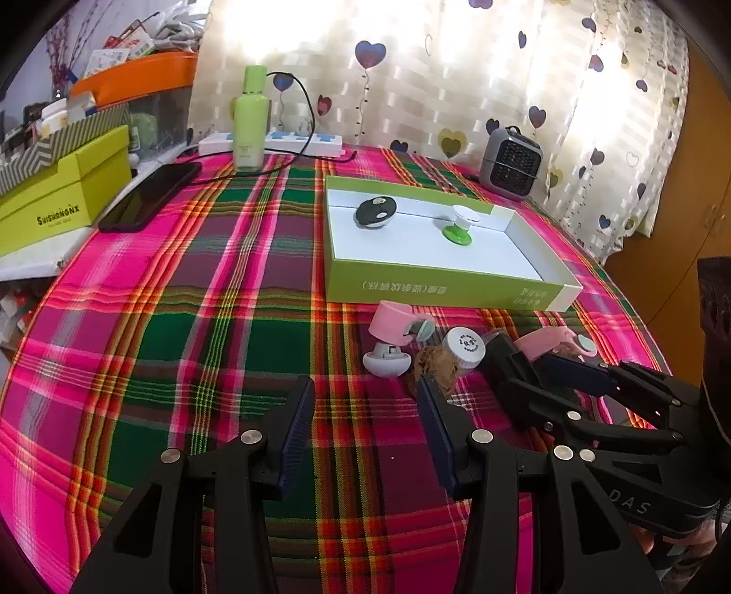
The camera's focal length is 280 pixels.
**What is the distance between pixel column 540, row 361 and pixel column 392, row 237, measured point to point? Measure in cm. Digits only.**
16.8

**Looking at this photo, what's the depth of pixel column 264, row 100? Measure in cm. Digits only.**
26.9

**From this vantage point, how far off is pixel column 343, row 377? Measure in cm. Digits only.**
15.0

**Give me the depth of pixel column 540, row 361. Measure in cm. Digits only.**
16.2

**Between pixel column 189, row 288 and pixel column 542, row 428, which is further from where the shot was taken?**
pixel column 189, row 288

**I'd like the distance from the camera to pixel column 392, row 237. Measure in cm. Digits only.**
25.7

